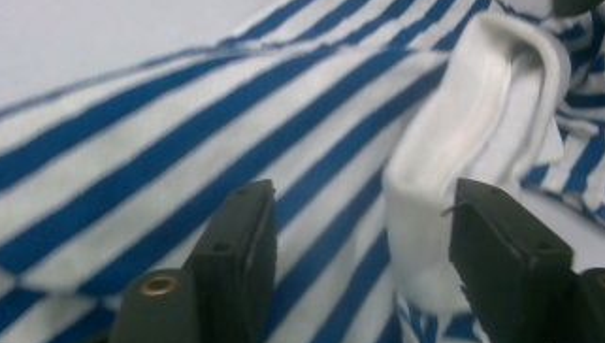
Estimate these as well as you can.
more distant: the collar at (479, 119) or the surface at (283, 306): the collar at (479, 119)
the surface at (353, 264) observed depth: 5.6 inches
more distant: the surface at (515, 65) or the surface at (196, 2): the surface at (196, 2)
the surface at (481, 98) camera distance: 6.4 inches
